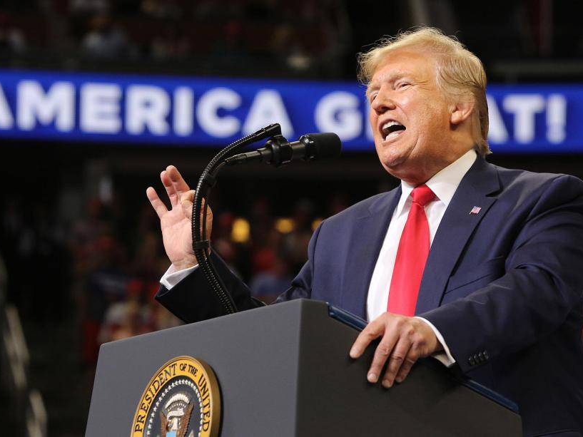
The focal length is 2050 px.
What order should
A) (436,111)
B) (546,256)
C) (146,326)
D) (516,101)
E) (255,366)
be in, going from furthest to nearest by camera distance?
(516,101)
(146,326)
(436,111)
(546,256)
(255,366)

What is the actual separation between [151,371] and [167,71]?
64.5ft

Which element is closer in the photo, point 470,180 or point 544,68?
point 470,180

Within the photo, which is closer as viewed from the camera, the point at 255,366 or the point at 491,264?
the point at 255,366

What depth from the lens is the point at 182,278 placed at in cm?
437

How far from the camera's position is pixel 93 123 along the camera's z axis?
73.9 ft

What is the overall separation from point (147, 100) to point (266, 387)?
773 inches

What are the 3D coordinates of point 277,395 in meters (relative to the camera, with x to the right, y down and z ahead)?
(-0.02, 0.27, 3.13)

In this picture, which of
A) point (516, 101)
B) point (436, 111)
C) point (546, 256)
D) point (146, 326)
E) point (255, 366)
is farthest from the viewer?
point (516, 101)

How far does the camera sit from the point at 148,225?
20.0 meters

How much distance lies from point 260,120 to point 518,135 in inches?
114

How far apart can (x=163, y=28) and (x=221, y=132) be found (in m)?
3.28

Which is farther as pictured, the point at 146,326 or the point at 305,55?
the point at 305,55

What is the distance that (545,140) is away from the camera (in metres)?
23.0

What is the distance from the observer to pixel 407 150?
181 inches

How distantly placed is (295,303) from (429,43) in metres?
1.72

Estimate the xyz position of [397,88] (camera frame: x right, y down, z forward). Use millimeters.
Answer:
(240, -295, 4657)

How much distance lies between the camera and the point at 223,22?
26.0 metres

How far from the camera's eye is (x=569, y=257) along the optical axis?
397 cm

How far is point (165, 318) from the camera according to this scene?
52.5 ft

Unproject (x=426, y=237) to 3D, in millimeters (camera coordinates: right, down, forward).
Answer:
(291, 42, 4419)

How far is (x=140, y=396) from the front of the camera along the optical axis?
12.0 ft

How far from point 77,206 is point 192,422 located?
22825 millimetres
